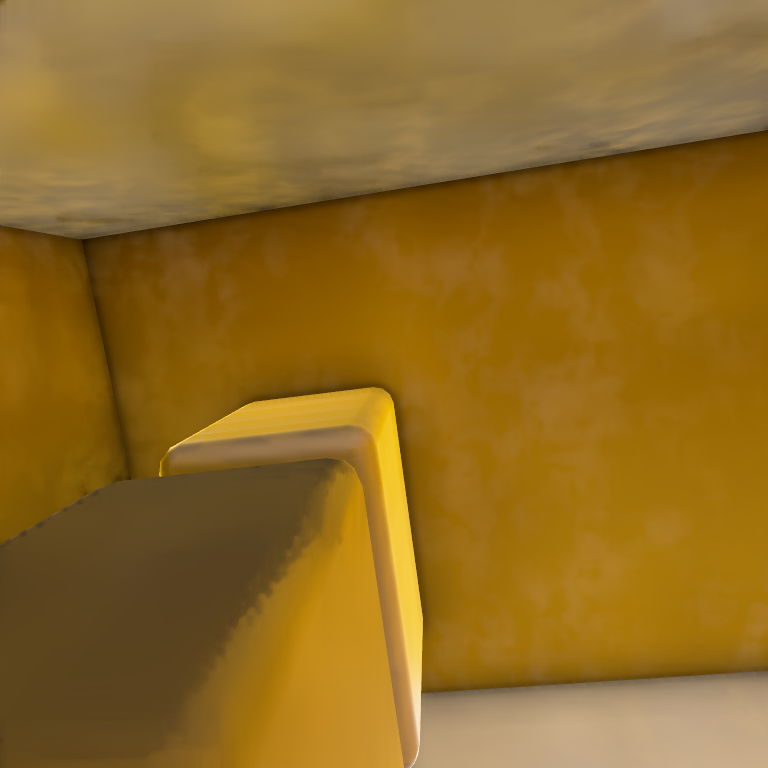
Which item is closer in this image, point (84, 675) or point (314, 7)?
point (84, 675)

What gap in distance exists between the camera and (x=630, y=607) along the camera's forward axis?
0.456 m

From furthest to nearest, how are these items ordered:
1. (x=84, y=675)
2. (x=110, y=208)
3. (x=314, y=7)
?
(x=110, y=208) → (x=314, y=7) → (x=84, y=675)

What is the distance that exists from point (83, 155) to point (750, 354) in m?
0.456

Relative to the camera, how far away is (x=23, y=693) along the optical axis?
0.341 feet

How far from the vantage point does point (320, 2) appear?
15.7 centimetres

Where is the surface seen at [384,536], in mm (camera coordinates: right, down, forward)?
(0, 87, 314)

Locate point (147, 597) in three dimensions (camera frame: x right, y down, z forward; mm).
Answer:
(-58, 53, 136)

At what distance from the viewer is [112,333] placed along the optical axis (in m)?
0.458

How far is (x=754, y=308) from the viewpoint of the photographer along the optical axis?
1.356 ft

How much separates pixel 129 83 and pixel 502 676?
494 mm

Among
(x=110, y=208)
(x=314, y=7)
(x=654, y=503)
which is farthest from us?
(x=654, y=503)

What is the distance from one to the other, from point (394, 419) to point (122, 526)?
0.267 metres

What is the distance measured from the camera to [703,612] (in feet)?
1.482

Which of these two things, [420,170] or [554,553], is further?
[554,553]

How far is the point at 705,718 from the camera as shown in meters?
0.415

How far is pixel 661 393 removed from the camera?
428mm

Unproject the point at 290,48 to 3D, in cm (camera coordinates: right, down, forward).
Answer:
(-3.1, -11.0, 18.1)

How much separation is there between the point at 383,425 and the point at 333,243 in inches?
6.31

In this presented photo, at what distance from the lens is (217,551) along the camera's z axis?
0.519ft

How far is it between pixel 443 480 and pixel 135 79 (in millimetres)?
350

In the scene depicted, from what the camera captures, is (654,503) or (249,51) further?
(654,503)

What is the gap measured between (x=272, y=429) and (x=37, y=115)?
187 millimetres
